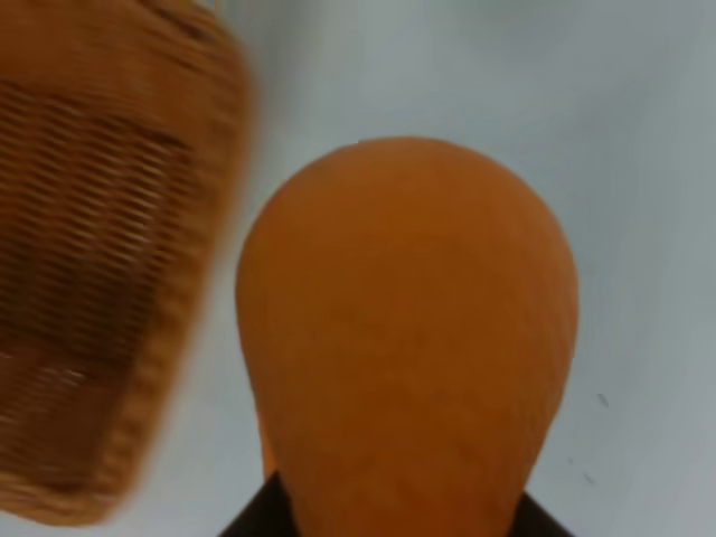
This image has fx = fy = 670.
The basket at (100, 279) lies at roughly 34 centimeters from the camera.
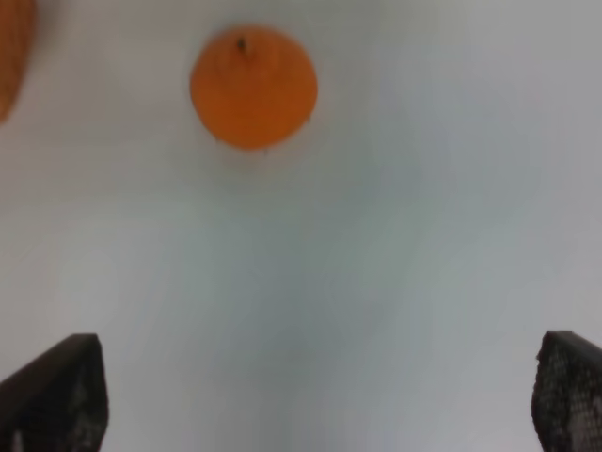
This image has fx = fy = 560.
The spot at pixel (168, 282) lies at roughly 38 centimeters from the camera.
